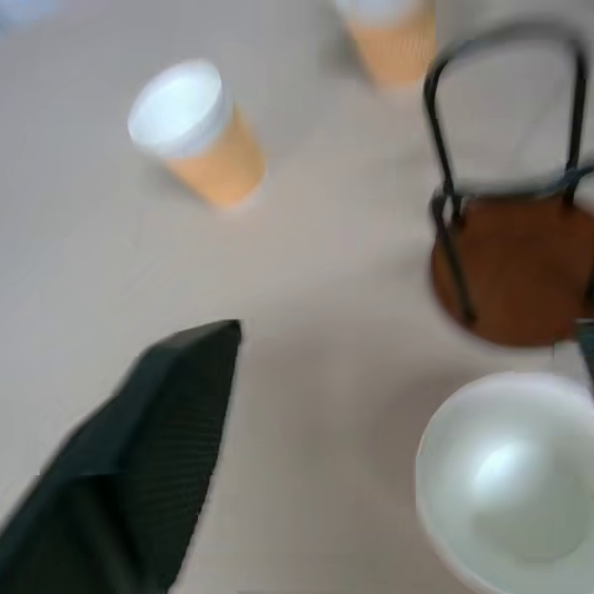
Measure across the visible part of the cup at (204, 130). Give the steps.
Actual size ≈ 6.4 cm
Endpoints: (173, 171), (231, 97)
Apparent size = √((231 - 173)² + (171 - 97)²) = 94 px
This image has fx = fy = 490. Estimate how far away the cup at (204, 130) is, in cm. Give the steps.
Depth = focal length × actual size / apparent size = 490 × 6.4 / 94 = 33.4 cm
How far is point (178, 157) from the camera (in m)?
0.32
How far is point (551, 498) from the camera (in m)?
0.21
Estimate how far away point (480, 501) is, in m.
0.22
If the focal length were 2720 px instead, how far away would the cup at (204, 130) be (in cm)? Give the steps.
Depth = focal length × actual size / apparent size = 2720 × 6.4 / 94 = 185.2 cm
